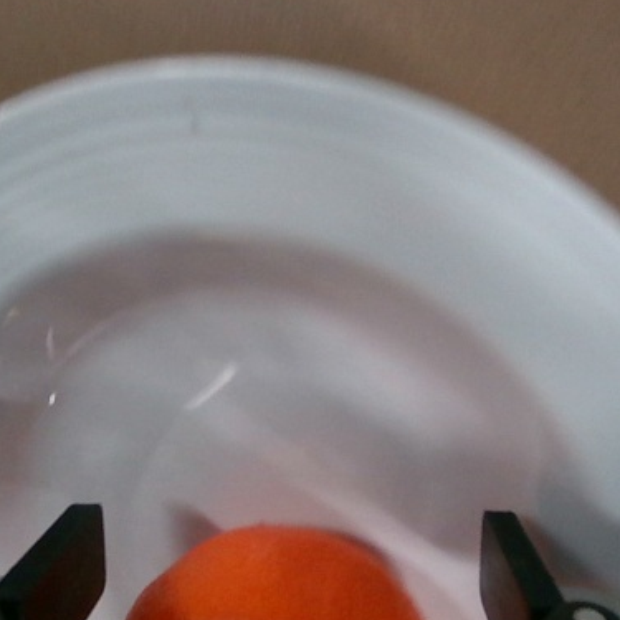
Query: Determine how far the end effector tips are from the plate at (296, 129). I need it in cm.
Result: 10.6
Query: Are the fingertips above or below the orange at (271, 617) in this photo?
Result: Above.
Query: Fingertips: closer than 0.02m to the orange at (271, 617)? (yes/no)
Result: No.
